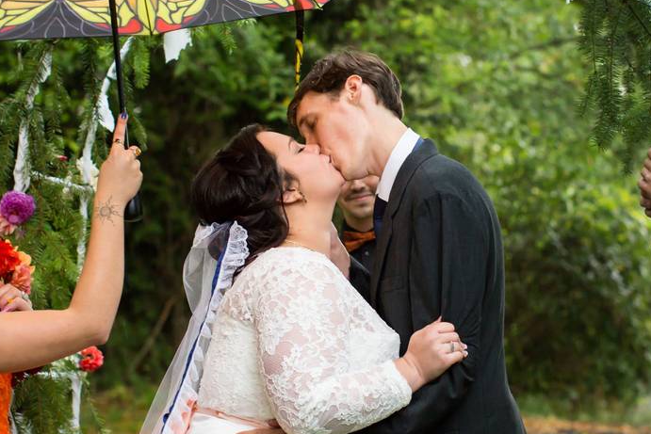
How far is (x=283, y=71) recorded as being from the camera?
7632 mm

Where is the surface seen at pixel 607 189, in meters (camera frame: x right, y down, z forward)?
(2.61, -0.25, 8.93)

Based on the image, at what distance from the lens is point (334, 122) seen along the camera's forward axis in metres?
2.71

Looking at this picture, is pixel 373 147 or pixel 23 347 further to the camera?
pixel 373 147

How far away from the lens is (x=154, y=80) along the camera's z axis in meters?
8.94

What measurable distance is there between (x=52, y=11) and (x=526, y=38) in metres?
6.74

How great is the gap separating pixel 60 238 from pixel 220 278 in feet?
3.99

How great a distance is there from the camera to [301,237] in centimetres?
253

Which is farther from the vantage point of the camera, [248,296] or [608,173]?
[608,173]

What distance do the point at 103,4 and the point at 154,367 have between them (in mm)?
6803

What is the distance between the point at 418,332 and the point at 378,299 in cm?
25

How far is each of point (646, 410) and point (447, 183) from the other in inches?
369

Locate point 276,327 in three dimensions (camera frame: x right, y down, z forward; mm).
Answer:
(-115, 258, 2269)

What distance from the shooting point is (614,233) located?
31.8 ft

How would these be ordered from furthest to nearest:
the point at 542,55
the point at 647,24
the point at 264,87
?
the point at 542,55 → the point at 264,87 → the point at 647,24

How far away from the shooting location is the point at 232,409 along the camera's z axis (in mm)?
2442

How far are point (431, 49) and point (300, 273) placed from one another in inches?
233

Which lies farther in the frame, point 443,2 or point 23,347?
point 443,2

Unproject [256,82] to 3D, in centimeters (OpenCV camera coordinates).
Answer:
(-55, -108, 775)

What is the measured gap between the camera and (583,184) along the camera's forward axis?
9106 mm

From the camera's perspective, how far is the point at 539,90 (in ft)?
30.0

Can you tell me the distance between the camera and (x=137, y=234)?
9.24 meters

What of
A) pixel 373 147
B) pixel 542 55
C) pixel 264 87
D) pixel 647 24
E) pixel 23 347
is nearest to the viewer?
pixel 23 347
